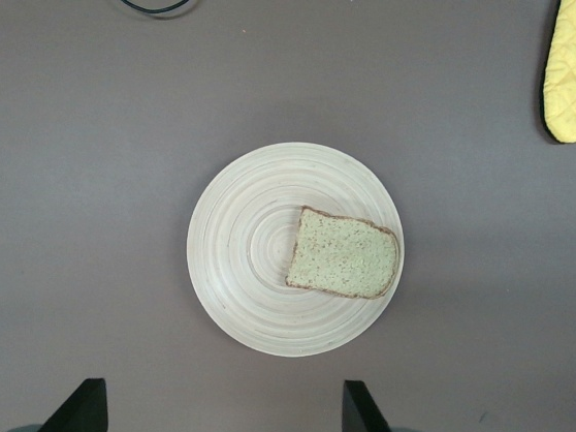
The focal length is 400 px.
### Imagine someone sliding the bread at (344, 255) over to the plate at (243, 226). Right or left, in the image?
left

### Is 20 cm forward too short, in the sense that the gripper's fingertips would stop short of the plate at (243, 226)?
yes

